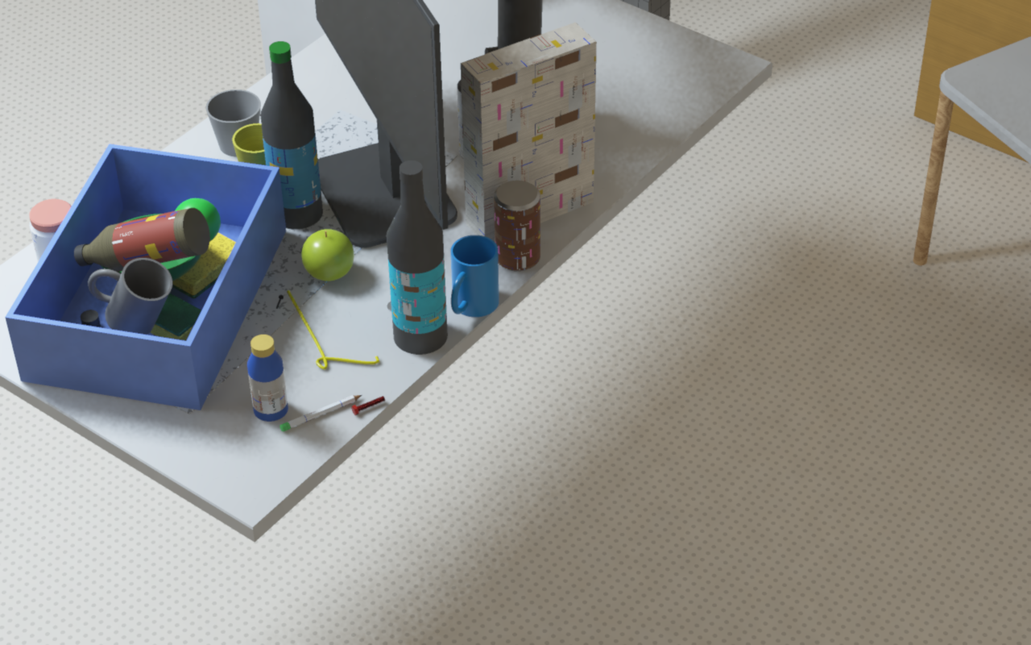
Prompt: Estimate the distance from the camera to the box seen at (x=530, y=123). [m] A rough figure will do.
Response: 2.9

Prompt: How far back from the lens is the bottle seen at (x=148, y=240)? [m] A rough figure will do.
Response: 2.8

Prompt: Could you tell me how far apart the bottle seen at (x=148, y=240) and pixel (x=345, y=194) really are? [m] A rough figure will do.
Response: 0.4

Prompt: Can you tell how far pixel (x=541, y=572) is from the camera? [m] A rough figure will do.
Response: 3.6

